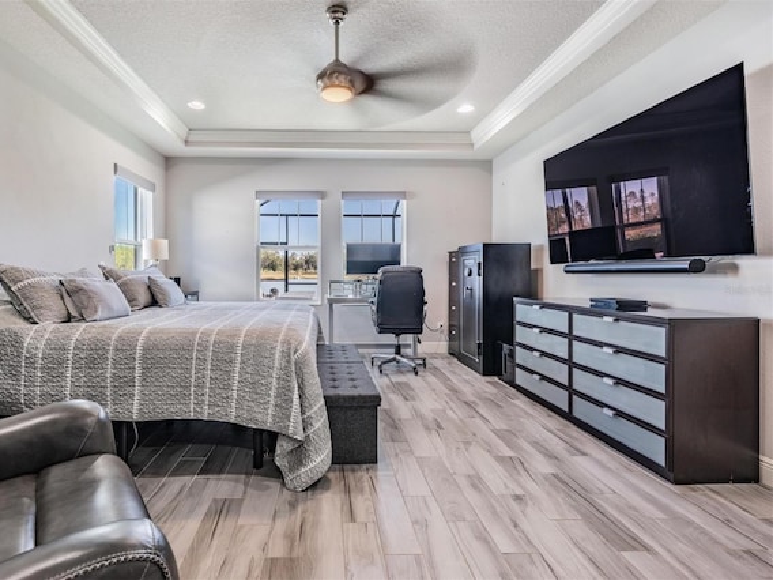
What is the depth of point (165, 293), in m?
3.578
